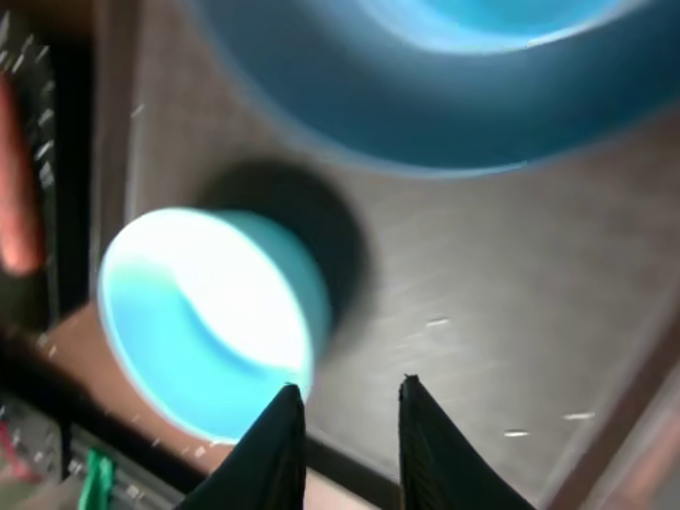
The spot at (x=577, y=48) and the spot at (x=336, y=72): how much farther off is the second one? Tell me briefly.
Roughly 2.8 centimetres.
Find the depth of the spot at (x=642, y=264). Tell me briefly.
17.5 centimetres from the camera.
distance from camera to the spot at (x=149, y=279)? Tell me briefly.
24.5 centimetres from the camera.
